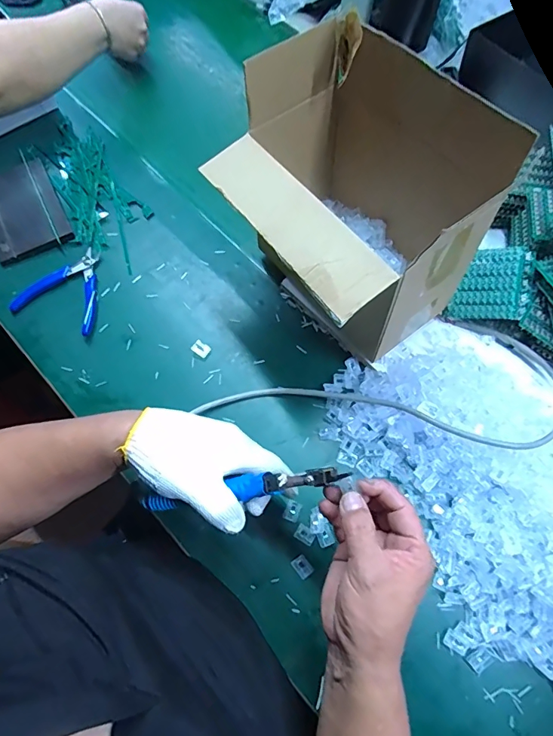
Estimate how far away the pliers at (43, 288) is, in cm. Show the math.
Edges: (9, 305), (97, 304)
Real size across the view ≈ 11.2 cm
Size in the image = √((97 − 9)² + (305 − 304)²) = 88 px
Focal length ≈ 440 px
Depth = focal length × real size ÷ size in the image = 440 × 11.2 ÷ 88 = 56.0 cm
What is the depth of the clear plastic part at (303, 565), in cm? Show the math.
Edges: (295, 557), (309, 576)
Real size across the view ≈ 2.5 cm
Size in the image = √((309 − 295)² + (576 − 557)²) = 24 px
Depth = focal length × real size ÷ size in the image = 440 × 2.5 ÷ 24 = 45.8 cm
